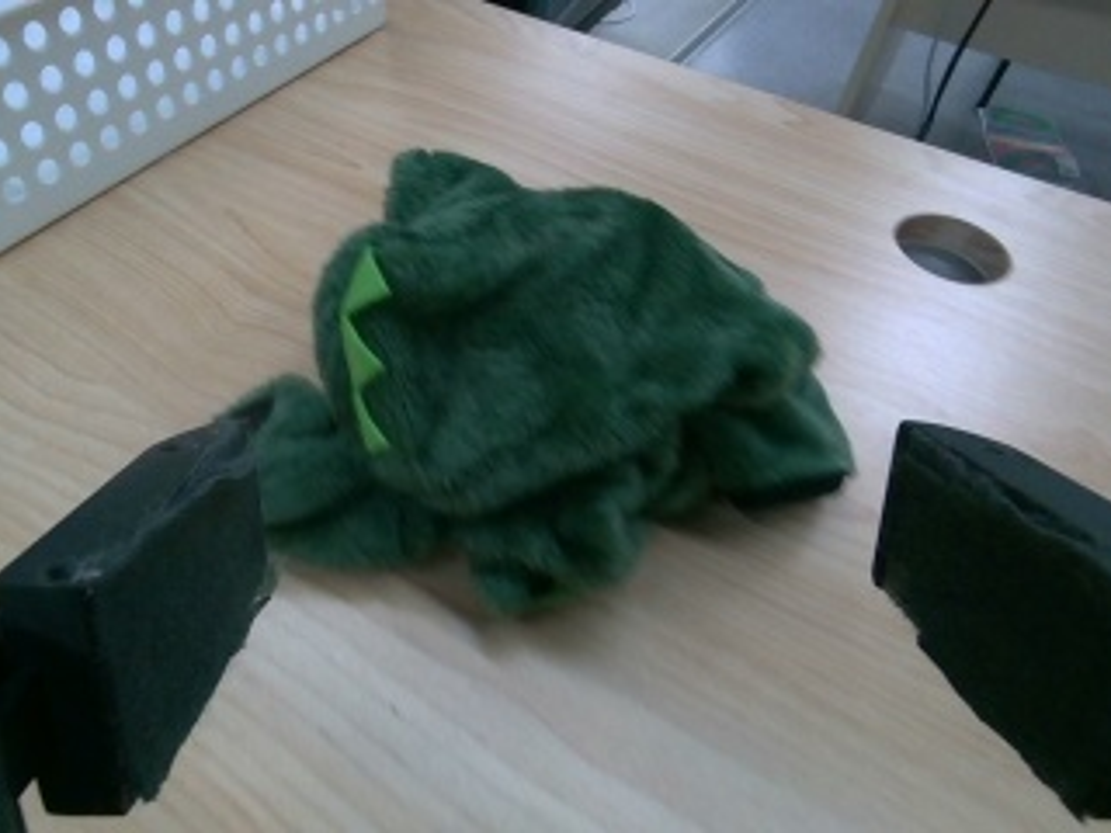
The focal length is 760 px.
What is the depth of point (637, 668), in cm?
20.2
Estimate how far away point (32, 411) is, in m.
0.244
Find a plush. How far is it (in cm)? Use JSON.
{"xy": [567, 390], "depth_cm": 18.8}
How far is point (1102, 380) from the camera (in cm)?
28.1
